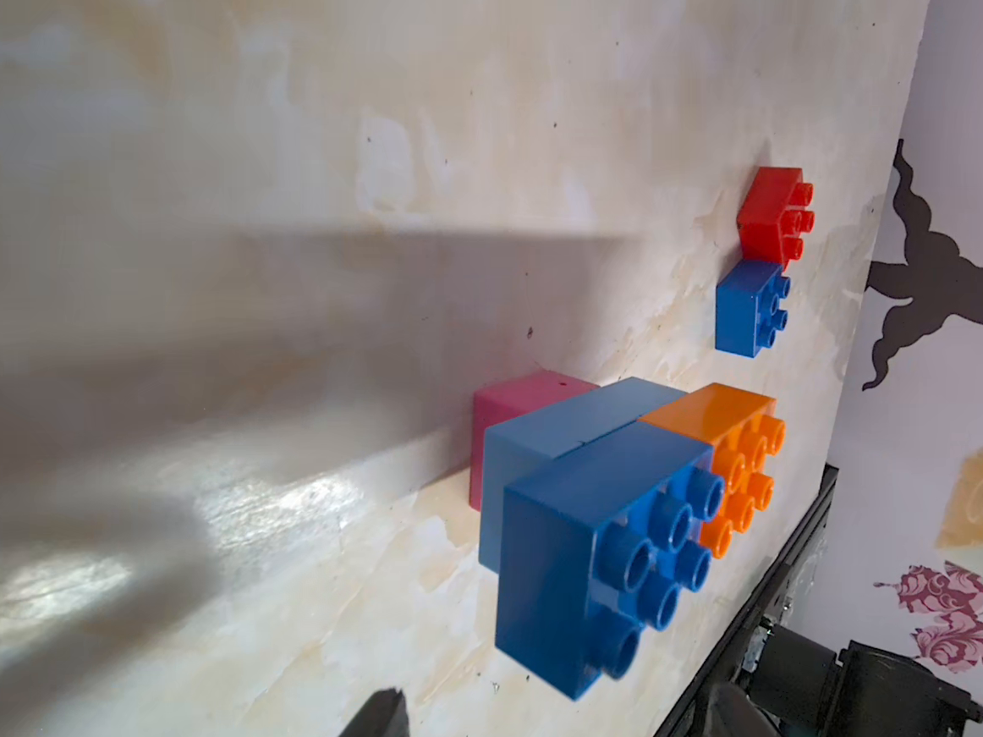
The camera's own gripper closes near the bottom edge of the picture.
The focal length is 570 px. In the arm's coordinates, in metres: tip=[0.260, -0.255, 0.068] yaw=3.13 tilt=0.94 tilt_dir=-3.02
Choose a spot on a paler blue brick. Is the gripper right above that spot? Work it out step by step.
Paler blue brick: at (566, 435)
Going straight down, the gripper lands at: (351, 593)
Gap right in the picture ≈ 0.034 m
Gap up in the picture ≈ 0.032 m
Picture right, in the arm's axes = (cos(yaw), sin(yaw)) = (cos(3.13), sin(3.13)) = (-1.000, 0.012)
Picture up, in the arm's axes = (-sin(yaw), cos(yaw)) = (-0.012, -1.000)
Move = gap right · picture right + gap up · picture up = 0.034 · (-1.000, 0.012) + 0.032 · (-0.012, -1.000) = (-0.034, -0.032) m
Target = tip + move = (0.260, -0.255) + (-0.034, -0.032) = (0.226, -0.287) m
Length of the move = √((-0.034)² + (-0.032)²) = 0.047 m
Lined up (within 0.02 m)? 0.047 ≥ 0.02, so no
